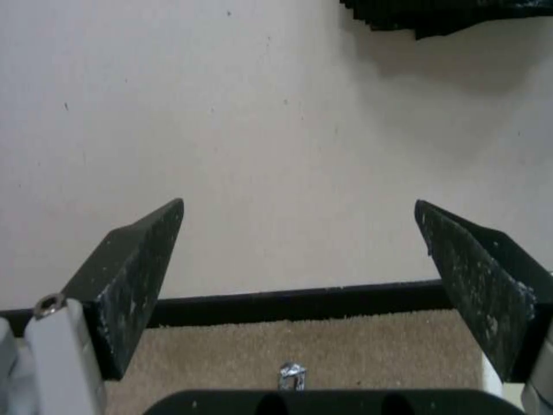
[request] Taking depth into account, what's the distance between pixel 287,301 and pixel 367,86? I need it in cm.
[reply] 29.7 cm.
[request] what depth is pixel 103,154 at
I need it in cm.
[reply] 40.8 cm.
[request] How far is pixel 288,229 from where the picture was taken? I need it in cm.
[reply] 46.1 cm.
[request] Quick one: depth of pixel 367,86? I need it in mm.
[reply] 386 mm.
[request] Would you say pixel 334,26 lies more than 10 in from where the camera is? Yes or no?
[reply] Yes.
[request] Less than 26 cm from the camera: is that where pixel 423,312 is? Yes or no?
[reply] No.
